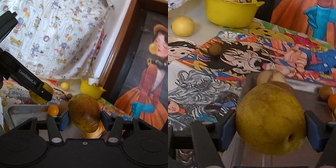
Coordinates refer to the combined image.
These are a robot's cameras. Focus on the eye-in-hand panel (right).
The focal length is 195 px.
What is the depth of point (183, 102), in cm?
24.8
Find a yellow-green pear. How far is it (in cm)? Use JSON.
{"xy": [270, 118], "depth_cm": 12.5}
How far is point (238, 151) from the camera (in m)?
0.196
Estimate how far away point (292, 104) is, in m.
0.137
